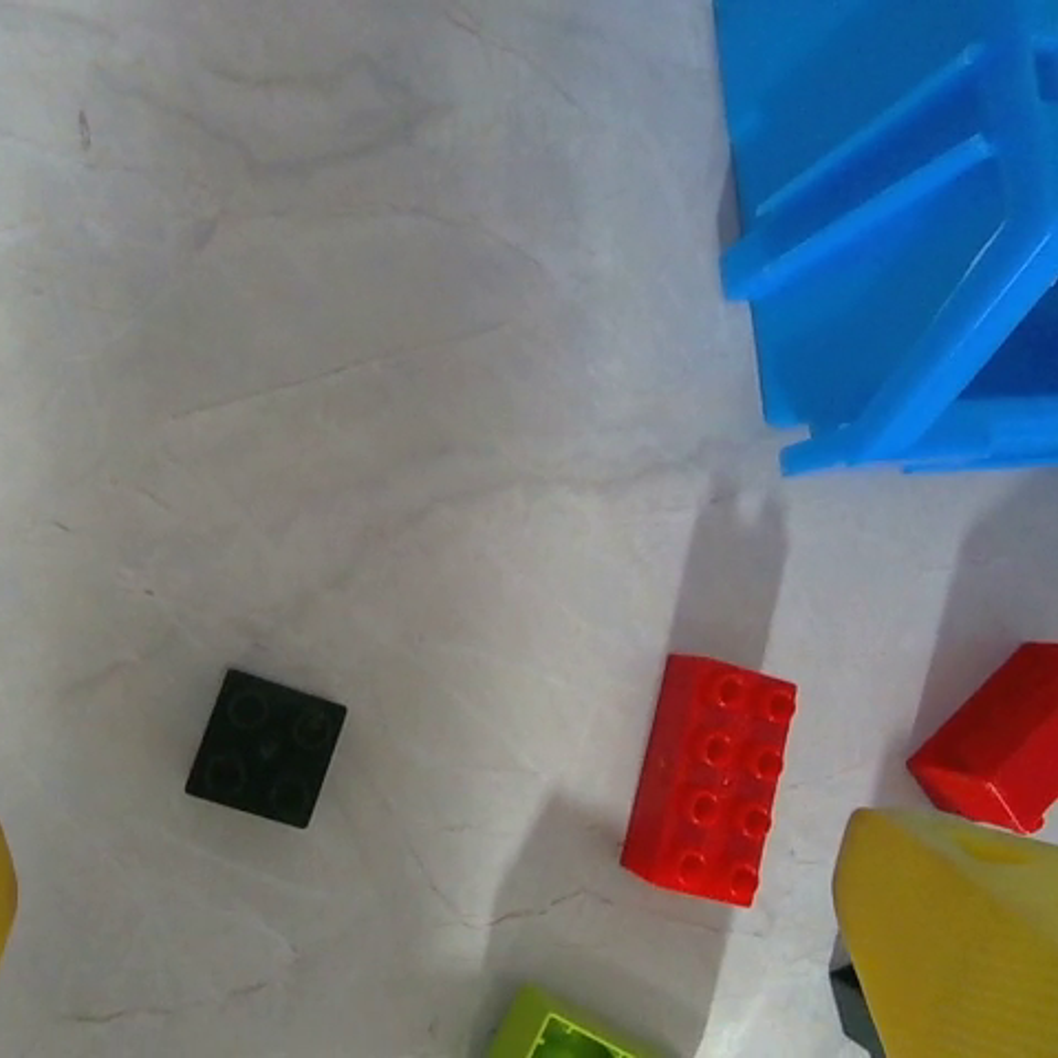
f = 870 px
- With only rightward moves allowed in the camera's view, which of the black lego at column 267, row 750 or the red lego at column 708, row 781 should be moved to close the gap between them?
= the black lego
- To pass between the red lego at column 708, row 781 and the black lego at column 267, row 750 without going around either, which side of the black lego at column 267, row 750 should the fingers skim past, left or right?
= right
